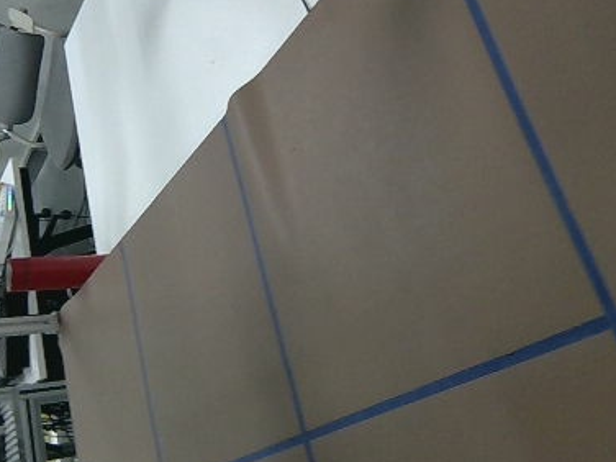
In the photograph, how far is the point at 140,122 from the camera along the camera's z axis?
1600mm

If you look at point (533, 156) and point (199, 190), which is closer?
point (533, 156)

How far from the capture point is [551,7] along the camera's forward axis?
567 mm

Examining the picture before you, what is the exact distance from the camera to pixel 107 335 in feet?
4.987

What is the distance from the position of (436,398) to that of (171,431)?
66.9cm

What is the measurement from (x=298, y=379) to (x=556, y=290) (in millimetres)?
397

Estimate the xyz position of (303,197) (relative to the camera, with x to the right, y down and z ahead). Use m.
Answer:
(-0.005, -0.039, 0.868)

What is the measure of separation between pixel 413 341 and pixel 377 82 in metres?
0.251

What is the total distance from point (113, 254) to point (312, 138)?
742 millimetres

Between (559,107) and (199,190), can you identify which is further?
(199,190)

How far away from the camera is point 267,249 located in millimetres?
945

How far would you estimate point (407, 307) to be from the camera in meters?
0.724

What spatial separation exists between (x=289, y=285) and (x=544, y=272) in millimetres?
379

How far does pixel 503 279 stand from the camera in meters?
0.622

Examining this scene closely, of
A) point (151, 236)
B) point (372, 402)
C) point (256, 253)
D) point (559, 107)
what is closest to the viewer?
point (559, 107)

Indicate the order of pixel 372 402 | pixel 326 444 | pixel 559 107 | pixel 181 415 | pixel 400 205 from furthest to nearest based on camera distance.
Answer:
pixel 181 415
pixel 326 444
pixel 372 402
pixel 400 205
pixel 559 107

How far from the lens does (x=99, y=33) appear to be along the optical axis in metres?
1.819

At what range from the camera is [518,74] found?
59.6 centimetres

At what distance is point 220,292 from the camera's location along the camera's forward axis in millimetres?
1066

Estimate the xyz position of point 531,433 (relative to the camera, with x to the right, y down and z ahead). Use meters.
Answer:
(0.172, 0.156, 0.607)

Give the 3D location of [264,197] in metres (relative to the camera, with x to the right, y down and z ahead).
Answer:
(-0.055, -0.042, 0.947)

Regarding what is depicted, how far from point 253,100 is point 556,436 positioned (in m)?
0.552
